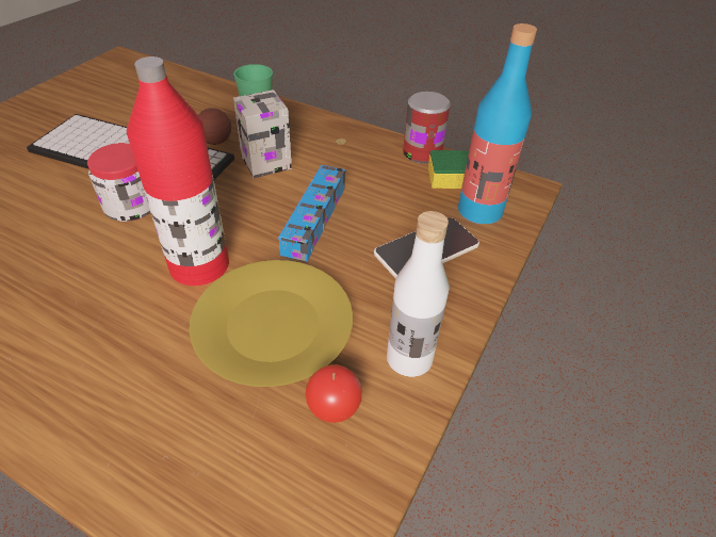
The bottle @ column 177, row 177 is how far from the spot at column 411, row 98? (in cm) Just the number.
47.8
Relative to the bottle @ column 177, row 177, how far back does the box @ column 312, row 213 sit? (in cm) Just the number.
19.2
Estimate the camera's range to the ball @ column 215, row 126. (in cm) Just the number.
98.9
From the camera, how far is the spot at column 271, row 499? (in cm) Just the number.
57.4
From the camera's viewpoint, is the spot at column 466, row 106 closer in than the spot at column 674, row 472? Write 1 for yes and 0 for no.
0
